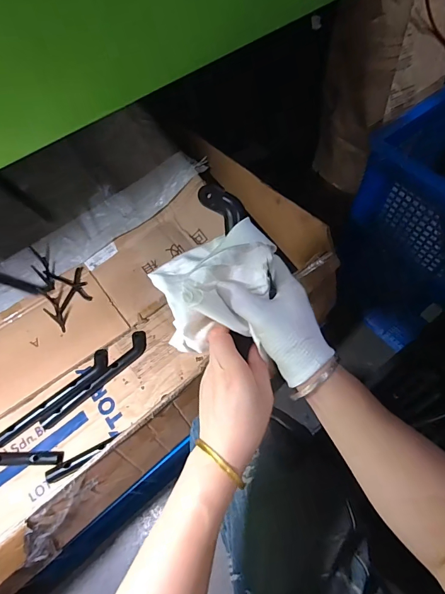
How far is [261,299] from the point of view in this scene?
352mm

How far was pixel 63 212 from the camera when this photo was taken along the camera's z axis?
0.846 m

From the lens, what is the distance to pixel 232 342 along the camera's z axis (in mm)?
356

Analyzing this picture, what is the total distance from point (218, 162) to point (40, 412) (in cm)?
62.8

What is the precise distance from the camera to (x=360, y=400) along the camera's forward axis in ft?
1.103

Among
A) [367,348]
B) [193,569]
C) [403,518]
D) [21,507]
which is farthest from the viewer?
[367,348]

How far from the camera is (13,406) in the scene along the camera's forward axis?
706 mm

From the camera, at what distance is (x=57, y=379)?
73.4cm

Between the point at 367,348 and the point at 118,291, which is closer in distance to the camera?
the point at 118,291

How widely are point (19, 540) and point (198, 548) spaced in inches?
13.22

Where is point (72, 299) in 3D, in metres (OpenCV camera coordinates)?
(-0.329, 0.006, 0.796)

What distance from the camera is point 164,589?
0.948ft

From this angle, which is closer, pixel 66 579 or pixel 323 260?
pixel 323 260

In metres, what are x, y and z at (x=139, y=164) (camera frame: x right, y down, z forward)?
(-0.196, -0.313, 0.858)

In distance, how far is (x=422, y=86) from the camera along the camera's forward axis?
88.9 cm

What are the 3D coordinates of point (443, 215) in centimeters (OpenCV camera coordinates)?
(38.1, -14.0, 62.6)

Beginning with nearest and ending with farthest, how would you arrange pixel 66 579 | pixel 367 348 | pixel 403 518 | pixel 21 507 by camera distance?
pixel 403 518
pixel 21 507
pixel 66 579
pixel 367 348

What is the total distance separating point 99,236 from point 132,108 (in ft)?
0.963

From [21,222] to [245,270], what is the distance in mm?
679

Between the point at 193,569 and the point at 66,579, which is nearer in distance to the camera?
the point at 193,569

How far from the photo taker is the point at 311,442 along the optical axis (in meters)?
0.484

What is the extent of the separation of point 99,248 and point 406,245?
662 mm

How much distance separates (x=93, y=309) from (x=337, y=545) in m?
0.613
